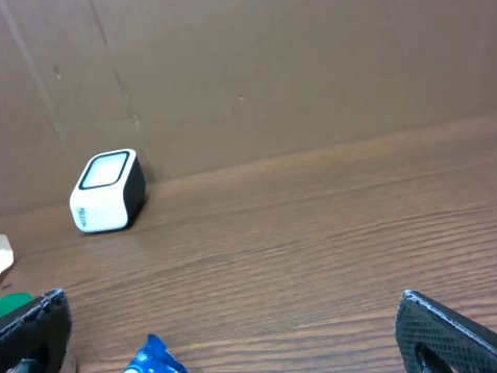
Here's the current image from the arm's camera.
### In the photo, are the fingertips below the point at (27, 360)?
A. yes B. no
B

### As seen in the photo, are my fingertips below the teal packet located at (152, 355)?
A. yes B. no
B

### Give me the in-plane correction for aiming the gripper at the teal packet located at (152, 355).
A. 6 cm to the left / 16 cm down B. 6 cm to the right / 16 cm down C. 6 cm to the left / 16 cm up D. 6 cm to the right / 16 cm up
A

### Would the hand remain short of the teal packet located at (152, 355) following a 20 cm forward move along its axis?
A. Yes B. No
B

